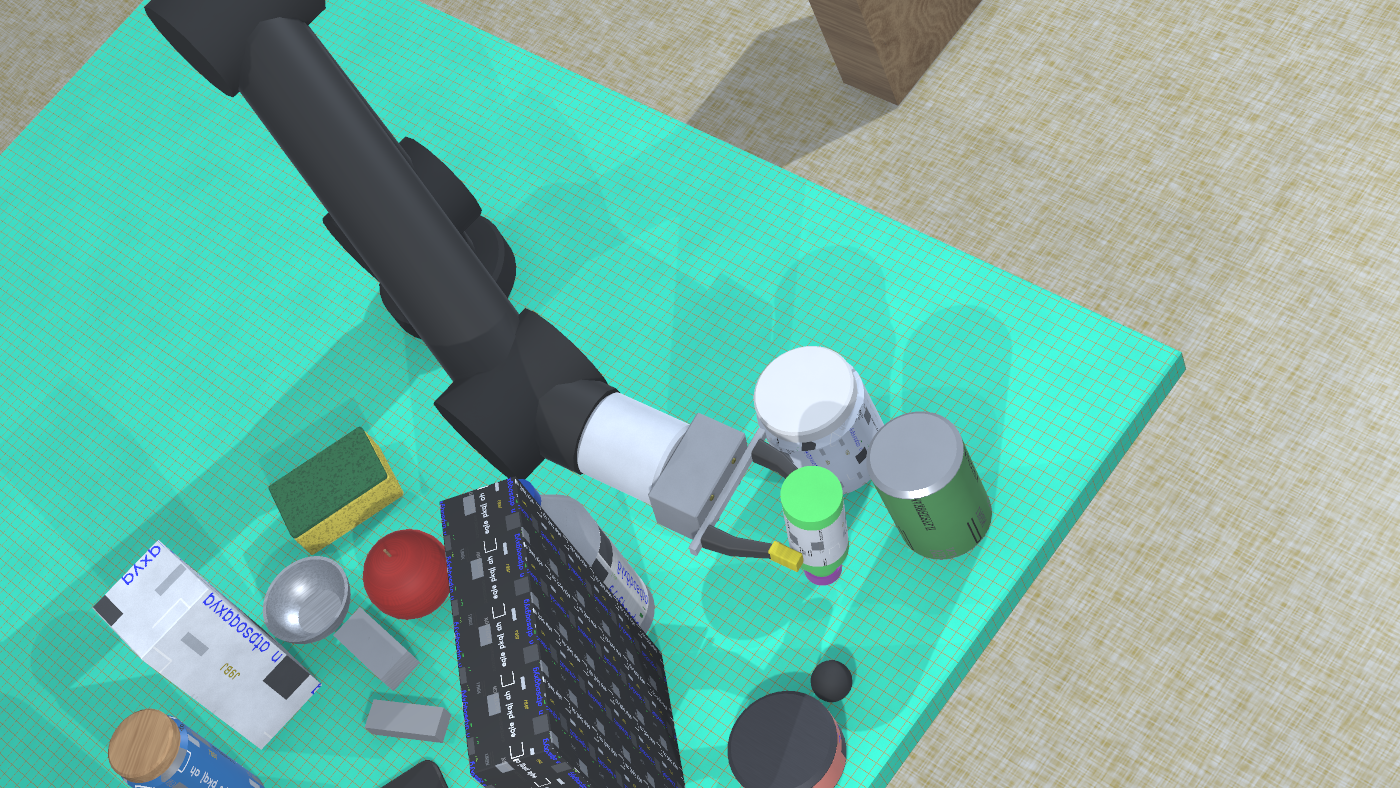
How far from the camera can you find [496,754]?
1.314 metres

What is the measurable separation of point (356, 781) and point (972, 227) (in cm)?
141.5

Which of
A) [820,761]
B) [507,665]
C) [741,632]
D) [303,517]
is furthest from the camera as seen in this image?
[303,517]

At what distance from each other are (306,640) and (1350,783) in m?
1.192

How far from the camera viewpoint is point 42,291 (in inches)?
82.89

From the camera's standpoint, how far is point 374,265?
1.625 meters

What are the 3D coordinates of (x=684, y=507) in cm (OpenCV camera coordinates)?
(-1.2, 8.5, 155.8)

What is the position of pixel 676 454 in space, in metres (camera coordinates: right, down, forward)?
(-0.018, 0.046, 1.580)

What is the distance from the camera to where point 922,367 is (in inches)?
67.66

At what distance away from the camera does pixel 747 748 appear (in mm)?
1555

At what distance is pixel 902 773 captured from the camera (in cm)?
246.0

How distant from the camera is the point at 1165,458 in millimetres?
2559

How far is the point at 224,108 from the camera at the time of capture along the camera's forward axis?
2.157 meters

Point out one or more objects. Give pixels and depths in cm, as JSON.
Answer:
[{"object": "block", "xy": [408, 721], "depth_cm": 168.6}, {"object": "box", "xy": [549, 656], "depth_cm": 136.0}]

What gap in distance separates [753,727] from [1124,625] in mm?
1013

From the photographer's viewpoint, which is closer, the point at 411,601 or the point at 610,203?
the point at 411,601

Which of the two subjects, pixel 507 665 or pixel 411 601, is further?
pixel 411 601

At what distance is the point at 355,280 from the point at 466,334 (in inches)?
15.63
